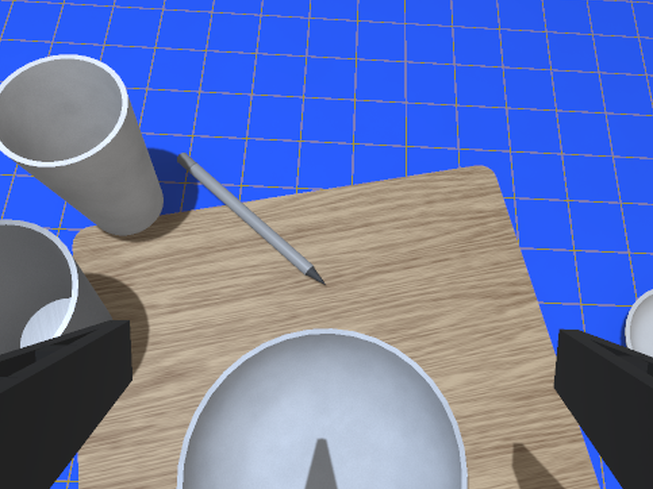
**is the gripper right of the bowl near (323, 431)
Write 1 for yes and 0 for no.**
1

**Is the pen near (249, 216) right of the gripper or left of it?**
Left.

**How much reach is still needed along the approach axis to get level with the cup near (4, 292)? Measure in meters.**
0.214 m along the approach axis.

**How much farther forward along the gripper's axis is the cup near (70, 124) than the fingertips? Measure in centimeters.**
The cup near (70, 124): 24.7 cm.

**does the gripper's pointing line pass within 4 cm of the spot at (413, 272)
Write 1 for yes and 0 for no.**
0

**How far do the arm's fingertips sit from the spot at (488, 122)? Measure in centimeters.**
Roughly 36.8 cm.

